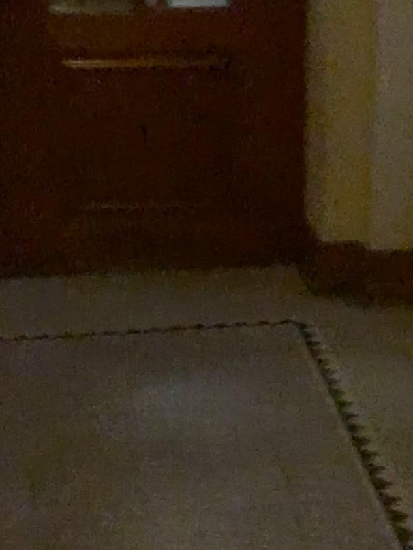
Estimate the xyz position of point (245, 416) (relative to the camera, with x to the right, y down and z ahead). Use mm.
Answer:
(117, 430, 3302)

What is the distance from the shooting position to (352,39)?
3959mm

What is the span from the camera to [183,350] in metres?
3.80

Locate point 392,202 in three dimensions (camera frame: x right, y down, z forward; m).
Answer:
(0.71, -0.27, 4.10)

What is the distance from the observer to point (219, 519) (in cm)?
278

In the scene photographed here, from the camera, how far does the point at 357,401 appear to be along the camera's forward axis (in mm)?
3382

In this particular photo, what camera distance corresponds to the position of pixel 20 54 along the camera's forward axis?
4295 mm

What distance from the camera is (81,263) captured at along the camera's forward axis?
15.1 ft

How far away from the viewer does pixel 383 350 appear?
12.4 feet

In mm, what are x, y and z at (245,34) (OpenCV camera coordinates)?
(154, -961, 4358)

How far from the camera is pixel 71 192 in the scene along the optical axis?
4497 millimetres

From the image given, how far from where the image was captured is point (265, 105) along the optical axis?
4.46 meters
